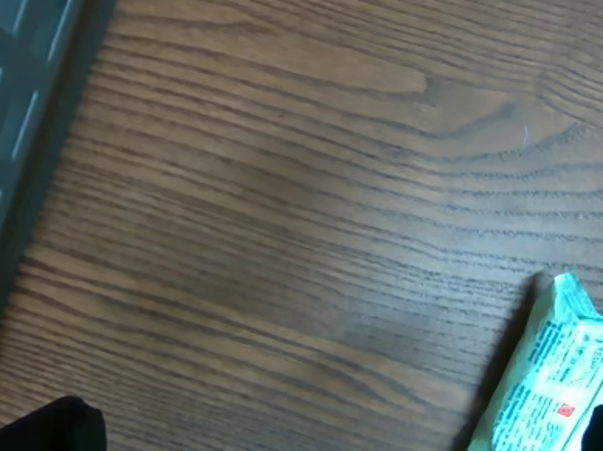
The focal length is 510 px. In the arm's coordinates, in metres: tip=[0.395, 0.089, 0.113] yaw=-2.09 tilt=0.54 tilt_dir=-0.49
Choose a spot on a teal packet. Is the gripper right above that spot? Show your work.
Teal packet: at (589, 363)
Spot straight below the gripper: (339, 352)
Offset right in the image ≈ 0.090 m
Offset up in the image ≈ 0.001 m
Image right, in the arm's axes = (cos(yaw), sin(yaw)) = (cos(-2.09), sin(-2.09)) = (-0.496, -0.868)
Image up, in the arm's axes = (-sin(yaw), cos(yaw)) = (0.868, -0.496)
Move = offset right × image right + offset up × image up = 0.090 × (-0.496, -0.868) + 0.001 × (0.868, -0.496) = (-0.044, -0.079) m
Target = tip + move = (0.395, 0.089) + (-0.044, -0.079) = (0.351, 0.010) m
Length of the move = √((-0.044)² + (-0.079)²) = 0.090 m
Lined up (within 0.02 m)? 0.090 ≥ 0.02, so no
